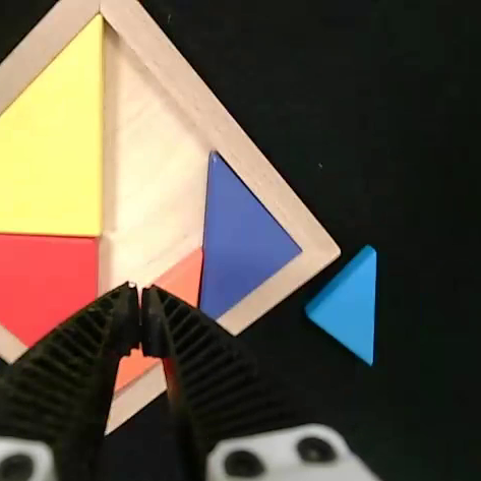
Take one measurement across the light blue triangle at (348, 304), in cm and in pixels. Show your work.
Physical size ≈ 2.4 cm
Edges: (307, 303), (374, 305)
Apparent size = √((374 − 307)² + (305 − 303)²) = 67 px
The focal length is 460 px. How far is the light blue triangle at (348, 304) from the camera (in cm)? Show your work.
Distance from the camera = focal length × physical size ÷ apparent size = 460 × 2.4 ÷ 67 = 16.5 cm
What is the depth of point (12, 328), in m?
0.175
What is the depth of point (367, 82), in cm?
15.4
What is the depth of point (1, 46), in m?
0.147
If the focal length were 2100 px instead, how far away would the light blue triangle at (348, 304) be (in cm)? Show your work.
Distance from the camera = focal length × physical size ÷ apparent size = 2100 × 2.4 ÷ 67 = 75.2 cm
